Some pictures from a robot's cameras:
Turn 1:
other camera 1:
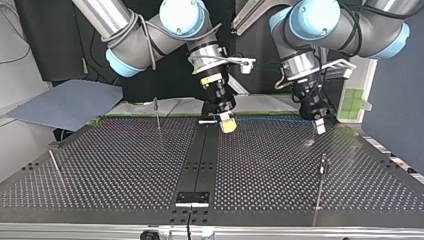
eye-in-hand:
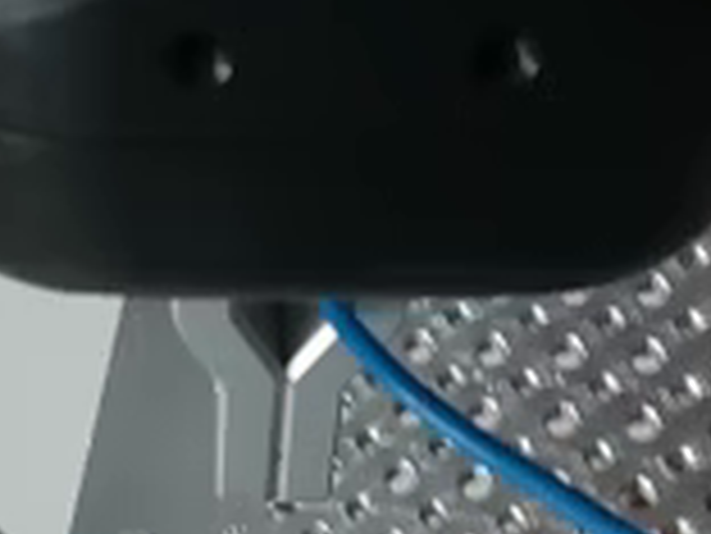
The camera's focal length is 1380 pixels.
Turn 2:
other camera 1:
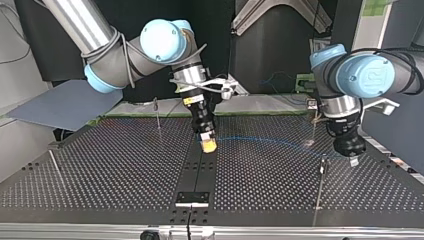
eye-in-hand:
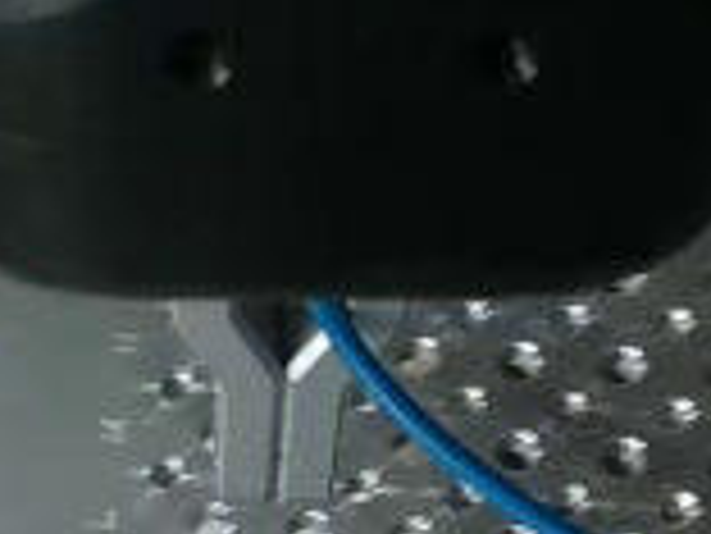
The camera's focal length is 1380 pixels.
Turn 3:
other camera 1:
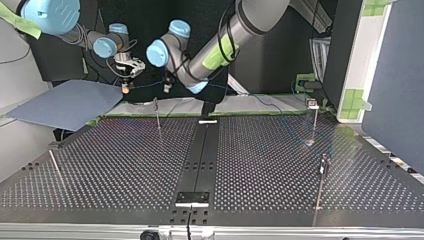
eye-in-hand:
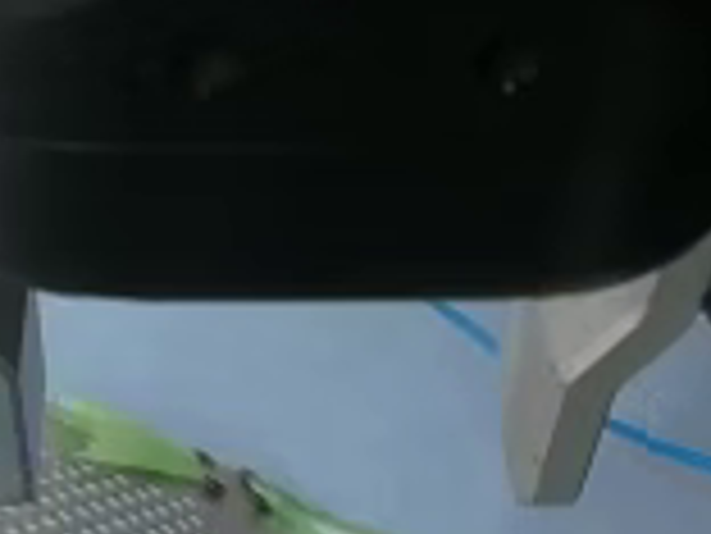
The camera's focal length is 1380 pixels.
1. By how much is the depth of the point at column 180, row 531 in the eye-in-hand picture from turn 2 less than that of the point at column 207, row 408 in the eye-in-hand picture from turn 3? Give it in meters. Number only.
0.60
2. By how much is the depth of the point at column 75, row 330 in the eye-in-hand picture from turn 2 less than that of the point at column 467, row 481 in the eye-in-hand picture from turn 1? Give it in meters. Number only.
0.07
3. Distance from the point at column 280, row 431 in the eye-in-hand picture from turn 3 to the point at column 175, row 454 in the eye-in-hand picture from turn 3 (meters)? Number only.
0.14
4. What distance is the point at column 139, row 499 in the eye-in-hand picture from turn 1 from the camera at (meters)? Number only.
0.38
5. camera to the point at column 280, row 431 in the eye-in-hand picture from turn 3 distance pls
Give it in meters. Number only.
0.89
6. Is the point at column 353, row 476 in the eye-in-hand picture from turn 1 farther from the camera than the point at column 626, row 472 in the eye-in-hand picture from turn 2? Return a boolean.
true
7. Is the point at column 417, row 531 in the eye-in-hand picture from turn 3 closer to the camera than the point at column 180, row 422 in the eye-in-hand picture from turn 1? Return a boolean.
false
